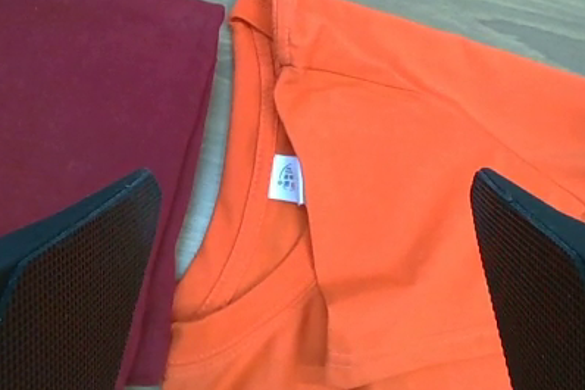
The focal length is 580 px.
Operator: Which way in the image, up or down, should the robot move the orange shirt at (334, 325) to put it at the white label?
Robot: up
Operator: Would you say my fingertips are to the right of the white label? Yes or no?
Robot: yes
